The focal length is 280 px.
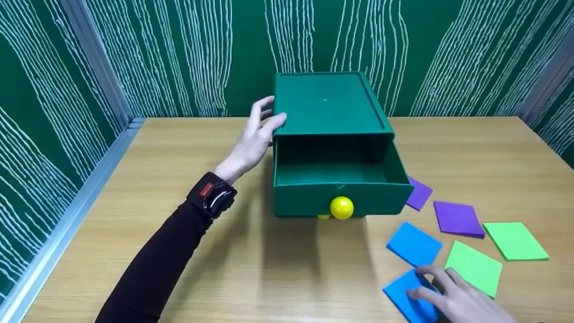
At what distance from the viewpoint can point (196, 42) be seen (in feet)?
2.349

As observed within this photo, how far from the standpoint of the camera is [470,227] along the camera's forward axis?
570mm

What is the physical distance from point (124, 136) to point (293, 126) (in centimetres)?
61.6

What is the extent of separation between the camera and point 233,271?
0.505 metres

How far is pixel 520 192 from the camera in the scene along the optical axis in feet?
2.124

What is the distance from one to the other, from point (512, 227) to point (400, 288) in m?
0.276

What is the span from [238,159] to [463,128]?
2.230 feet

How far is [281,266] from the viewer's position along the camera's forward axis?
51.5 cm

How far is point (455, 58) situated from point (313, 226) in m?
0.589

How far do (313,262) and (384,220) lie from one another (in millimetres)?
176

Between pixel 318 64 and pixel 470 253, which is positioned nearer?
pixel 470 253

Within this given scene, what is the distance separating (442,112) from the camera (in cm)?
88.0

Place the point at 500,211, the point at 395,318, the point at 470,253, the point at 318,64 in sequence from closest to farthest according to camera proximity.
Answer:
the point at 395,318 → the point at 470,253 → the point at 500,211 → the point at 318,64

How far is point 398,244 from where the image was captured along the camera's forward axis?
541 millimetres

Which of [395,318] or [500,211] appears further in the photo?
[500,211]

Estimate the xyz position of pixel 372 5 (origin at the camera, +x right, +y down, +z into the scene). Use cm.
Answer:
(19.6, -35.7, 65.3)

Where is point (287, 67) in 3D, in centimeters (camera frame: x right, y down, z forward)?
(0.2, -25.5, 76.2)

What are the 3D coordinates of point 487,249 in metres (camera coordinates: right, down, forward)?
(0.365, 0.161, 0.541)

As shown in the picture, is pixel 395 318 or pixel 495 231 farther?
pixel 495 231

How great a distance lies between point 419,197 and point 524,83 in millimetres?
515

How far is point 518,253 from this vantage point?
537 millimetres

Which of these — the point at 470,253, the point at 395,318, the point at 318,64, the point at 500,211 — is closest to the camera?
the point at 395,318

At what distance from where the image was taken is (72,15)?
0.646m
